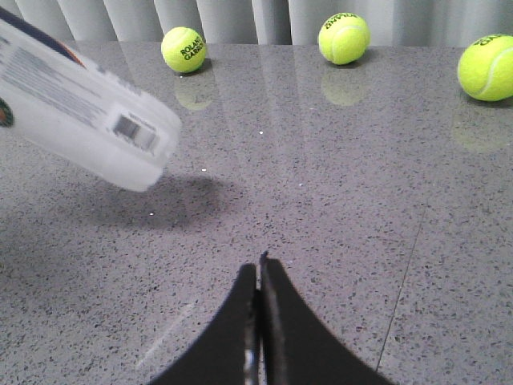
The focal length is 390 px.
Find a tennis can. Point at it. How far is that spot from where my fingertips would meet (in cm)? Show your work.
Where the fingertips would meet: pixel (264, 291), depth ≈ 11.7 cm
Tennis can: pixel (81, 120), depth ≈ 26.9 cm
Forward = object depth - fingertip depth = 26.9 - 11.7 = 15.2 cm
Right of the fingertips ≈ -12.0 cm
Down from the fingertips ≈ -7.4 cm
Straight-line distance = √(forward² + right² + down²) = √(15.2² + (-12.0)² + (-7.4)²) = 20.7 cm
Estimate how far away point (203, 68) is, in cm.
62.7
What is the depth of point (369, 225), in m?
0.314
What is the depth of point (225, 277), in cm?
29.8
